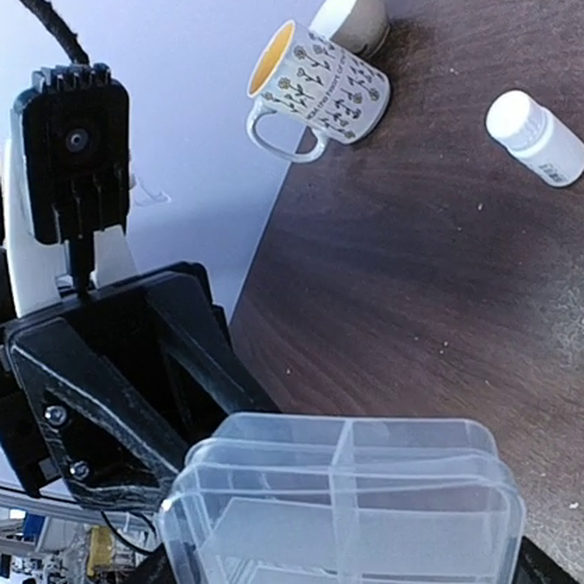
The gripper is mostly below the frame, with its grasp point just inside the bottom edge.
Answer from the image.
For the jaws to reach the bottle at pixel [521, 123], they need to travel 89 mm right, 88 mm up and 168 mm forward.
